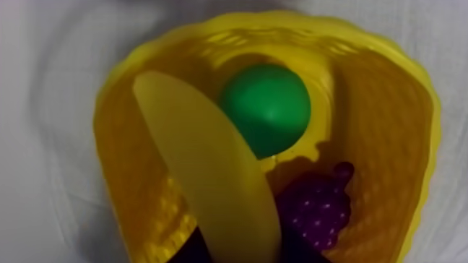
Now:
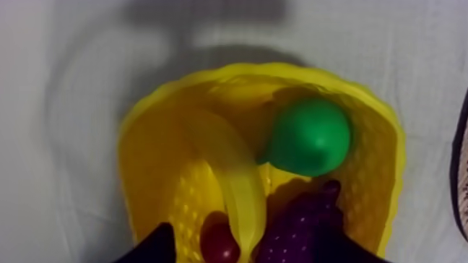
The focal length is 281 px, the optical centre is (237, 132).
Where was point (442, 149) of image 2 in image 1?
[464, 122]
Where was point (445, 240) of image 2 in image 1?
[464, 221]
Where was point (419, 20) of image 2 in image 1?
out of view
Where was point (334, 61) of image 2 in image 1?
[345, 18]
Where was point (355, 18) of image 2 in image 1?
out of view
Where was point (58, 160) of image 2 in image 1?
[45, 143]
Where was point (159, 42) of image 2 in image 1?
[144, 5]
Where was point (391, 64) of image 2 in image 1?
[410, 24]
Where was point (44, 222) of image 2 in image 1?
[36, 209]
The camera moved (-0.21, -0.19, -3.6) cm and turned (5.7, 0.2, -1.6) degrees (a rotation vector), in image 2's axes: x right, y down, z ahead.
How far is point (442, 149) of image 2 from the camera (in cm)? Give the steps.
Match in image 1: (464, 122)
Lens distortion: too large to triangulate
Depth by eye ≈ 23.9 cm
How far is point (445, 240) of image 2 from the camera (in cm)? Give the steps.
Match in image 1: (464, 221)
Lens distortion: too large to triangulate
Depth by eye ≈ 25.6 cm
